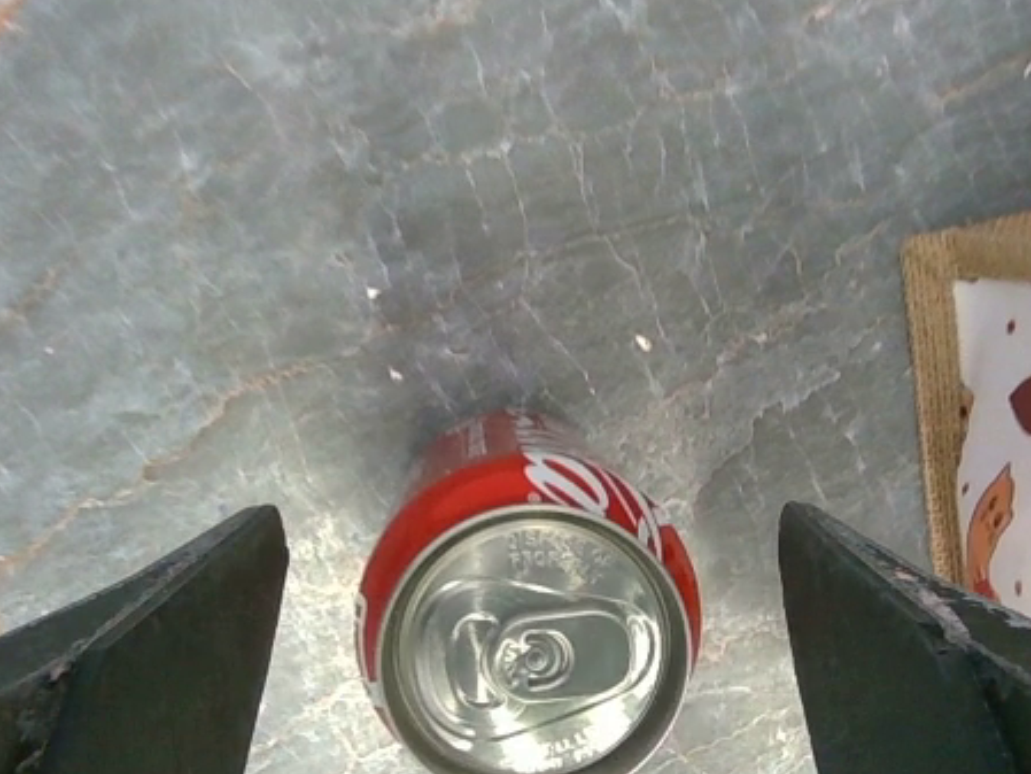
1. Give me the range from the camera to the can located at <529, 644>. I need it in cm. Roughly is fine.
About 15 centimeters
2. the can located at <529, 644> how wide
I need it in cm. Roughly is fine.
About 6 centimeters
